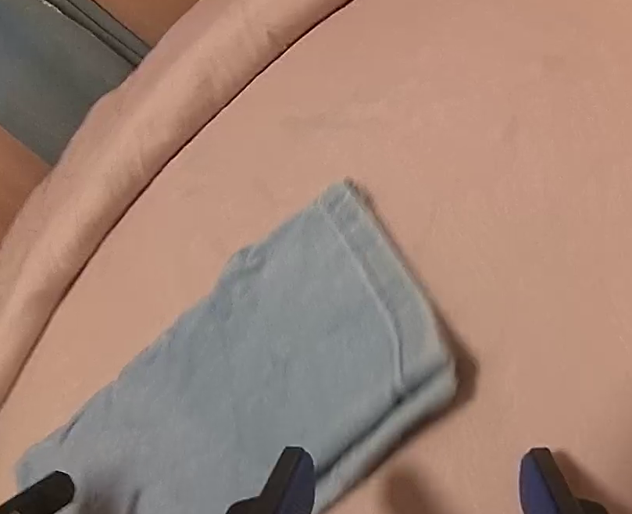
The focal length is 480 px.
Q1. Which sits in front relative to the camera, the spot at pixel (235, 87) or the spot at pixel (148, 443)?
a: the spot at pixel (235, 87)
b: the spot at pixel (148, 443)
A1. b

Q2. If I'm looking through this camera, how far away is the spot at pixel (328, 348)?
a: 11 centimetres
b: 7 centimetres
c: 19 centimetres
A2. c

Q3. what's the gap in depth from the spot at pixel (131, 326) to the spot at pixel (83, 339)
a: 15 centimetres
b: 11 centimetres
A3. b

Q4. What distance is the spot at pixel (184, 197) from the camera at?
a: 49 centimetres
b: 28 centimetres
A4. a

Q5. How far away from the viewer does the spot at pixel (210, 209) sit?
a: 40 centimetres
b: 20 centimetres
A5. a

